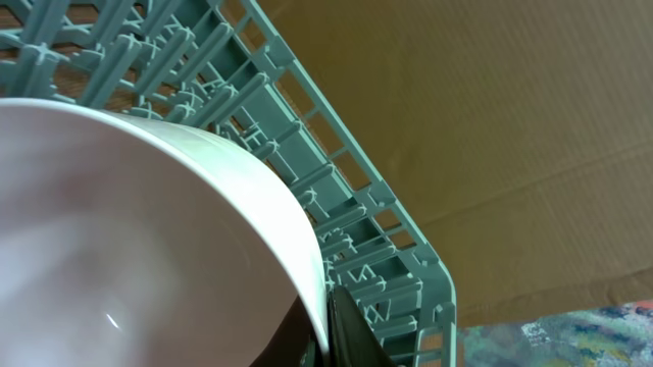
Prompt: Please report the distance between the lens and the surface at (347, 224). Measure in cm. Spell it out.
Response: thirty-nine centimetres

Prompt: Please report the distance between the lens and the surface at (333, 60). Measure in cm. Spell it out.
Response: forty-five centimetres

Prompt: Please report the distance between the lens and the surface at (526, 335). Measure in cm. Spell it out.
Response: fifty-three centimetres

Prompt: Please report the distance between the lens and the surface at (42, 311). Measure in cm. Spell it out.
Response: thirteen centimetres

